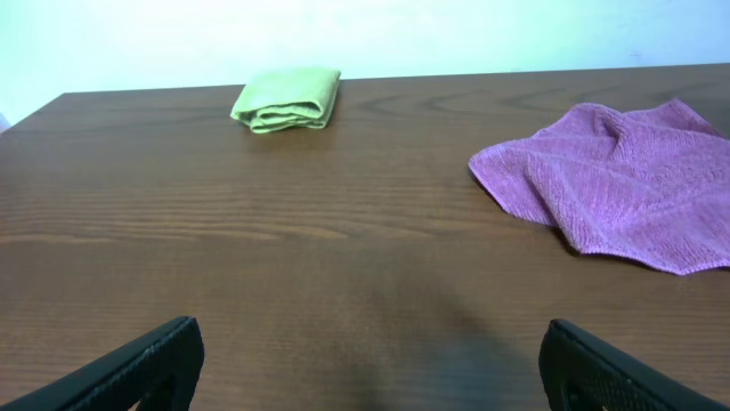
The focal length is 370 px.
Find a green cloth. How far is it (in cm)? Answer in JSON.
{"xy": [285, 101], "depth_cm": 45.2}
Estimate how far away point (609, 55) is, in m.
0.574
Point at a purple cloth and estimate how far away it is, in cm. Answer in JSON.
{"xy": [617, 176], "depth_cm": 34.6}
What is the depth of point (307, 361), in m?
0.245
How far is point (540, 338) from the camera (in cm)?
24.6
